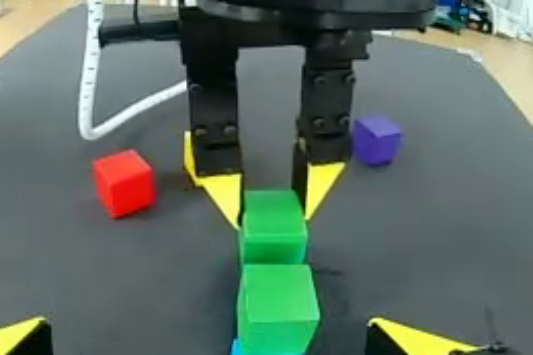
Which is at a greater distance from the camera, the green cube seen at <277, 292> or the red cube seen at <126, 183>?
red cube
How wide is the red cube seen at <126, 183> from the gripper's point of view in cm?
3.6
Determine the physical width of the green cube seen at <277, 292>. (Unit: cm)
3.2
